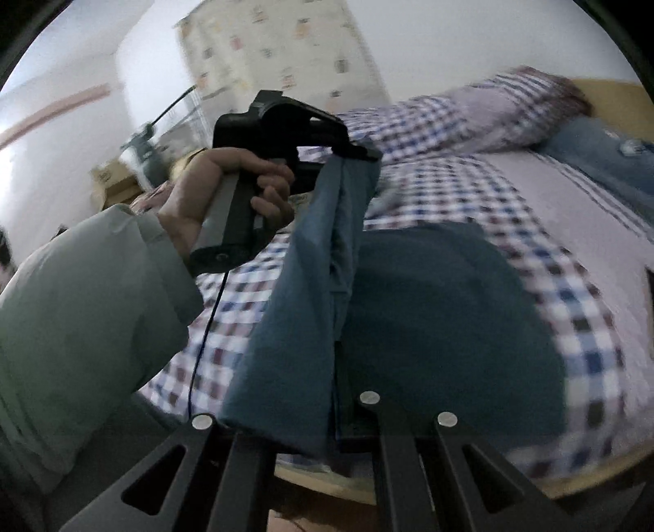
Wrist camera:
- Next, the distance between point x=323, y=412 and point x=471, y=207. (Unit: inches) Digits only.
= 19.9
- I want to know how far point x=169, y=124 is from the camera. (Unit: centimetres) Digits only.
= 141.2
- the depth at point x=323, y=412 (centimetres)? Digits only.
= 8.2
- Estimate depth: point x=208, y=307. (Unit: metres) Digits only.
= 0.416
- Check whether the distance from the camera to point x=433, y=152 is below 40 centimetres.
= nope
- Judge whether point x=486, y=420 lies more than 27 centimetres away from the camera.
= nope
